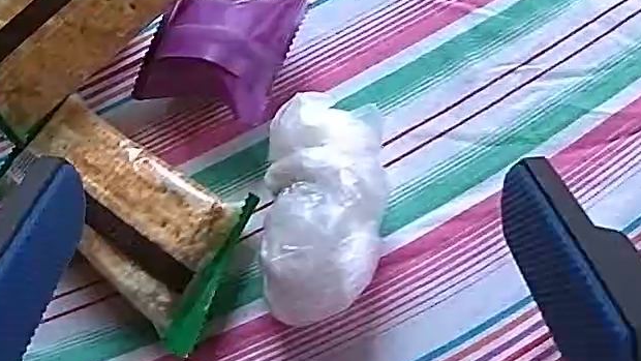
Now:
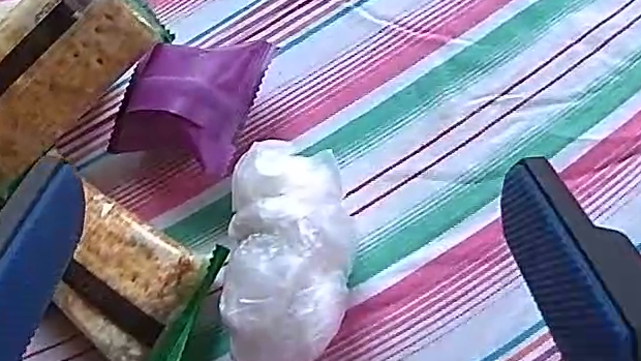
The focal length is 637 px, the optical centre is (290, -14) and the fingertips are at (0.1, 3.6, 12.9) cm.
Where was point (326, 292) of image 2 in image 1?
[362, 241]
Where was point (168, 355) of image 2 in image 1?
[196, 301]
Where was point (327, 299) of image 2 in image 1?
[363, 248]
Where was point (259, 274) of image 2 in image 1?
[303, 222]
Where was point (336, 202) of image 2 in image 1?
[373, 155]
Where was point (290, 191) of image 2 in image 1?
[331, 142]
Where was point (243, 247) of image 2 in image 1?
[286, 195]
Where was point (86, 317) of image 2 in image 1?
[113, 262]
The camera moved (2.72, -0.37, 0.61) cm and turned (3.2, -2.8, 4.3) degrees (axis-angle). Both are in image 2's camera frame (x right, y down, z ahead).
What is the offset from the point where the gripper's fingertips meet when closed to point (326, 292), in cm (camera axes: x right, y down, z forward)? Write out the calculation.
Match in image 1: (362, 241)
Lens distortion: large, but it has little effect on this depth
With the camera's turn undone = (362, 241) rotated by (-3.2, 2.8, -4.3) degrees = (417, 278)
Shift in x = 417 - 326 = 91 px
Pixels from centre = 417 - 290 = 127 px
Depth = (focal length * move right - pixels from centre * move ahead) / shift = (637 * 2.72 - 127 * 0.61) / 91 = (1732.64 - 77.47) / 91 = 1655.17 / 91 = 18.2 cm
Right of the camera ~ 1.1 cm
Down from the camera ~ 9.6 cm
From the fingertips = (right, down, depth) - fingertips = (1.1, 9.6, 18.2) - (0.1, 3.6, 12.9) = (1.0, 6.0, 5.3) cm
Would the fingertips close on that exact spot? no
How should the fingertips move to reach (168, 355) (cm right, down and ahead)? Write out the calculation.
Match in image 1: (196, 301)
Lens distortion: too large to triangulate
Estimated depth ~ 18.4 cm
Right of the camera ~ -4.1 cm
Down from the camera ~ 12.3 cm
From the fingertips = (right, down, depth) - fingertips = (-4.1, 12.3, 18.4) - (0.1, 3.6, 12.9) = (-4.2, 8.7, 5.5) cm
Would the fingertips close on that exact spot? no
